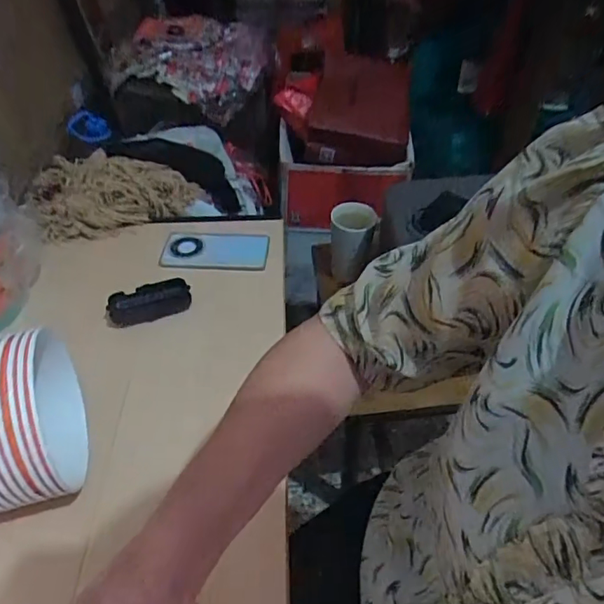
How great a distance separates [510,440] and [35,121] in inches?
56.82

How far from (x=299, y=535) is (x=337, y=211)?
598 millimetres

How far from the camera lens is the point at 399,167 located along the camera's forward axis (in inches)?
58.85

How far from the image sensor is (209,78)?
54.88 inches

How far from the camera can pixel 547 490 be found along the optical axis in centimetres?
27.4

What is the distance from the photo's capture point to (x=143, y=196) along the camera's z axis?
0.858 metres

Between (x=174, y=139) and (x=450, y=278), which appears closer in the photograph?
(x=450, y=278)

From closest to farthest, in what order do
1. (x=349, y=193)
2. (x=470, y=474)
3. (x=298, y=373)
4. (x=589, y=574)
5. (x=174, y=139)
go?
(x=589, y=574) < (x=470, y=474) < (x=298, y=373) < (x=174, y=139) < (x=349, y=193)

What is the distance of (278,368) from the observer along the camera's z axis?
38.0cm

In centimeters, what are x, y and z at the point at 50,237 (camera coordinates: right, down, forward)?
(-39.5, -10.2, 79.4)

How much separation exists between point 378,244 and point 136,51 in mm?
978

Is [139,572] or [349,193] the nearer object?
[139,572]

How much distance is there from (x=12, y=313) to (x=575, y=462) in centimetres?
67.8

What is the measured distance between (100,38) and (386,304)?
1240mm

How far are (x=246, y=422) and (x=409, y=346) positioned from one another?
128 millimetres

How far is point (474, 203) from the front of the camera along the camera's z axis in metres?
0.315

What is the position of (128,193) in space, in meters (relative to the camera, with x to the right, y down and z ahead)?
(-0.289, -0.182, 0.845)

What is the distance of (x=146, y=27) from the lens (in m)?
1.322

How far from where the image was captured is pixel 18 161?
136.3 cm

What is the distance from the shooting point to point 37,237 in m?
0.763

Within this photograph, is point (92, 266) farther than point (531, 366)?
Yes

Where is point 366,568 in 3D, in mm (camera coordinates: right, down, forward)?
(59, 244, 464)

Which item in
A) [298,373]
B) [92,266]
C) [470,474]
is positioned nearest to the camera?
[470,474]
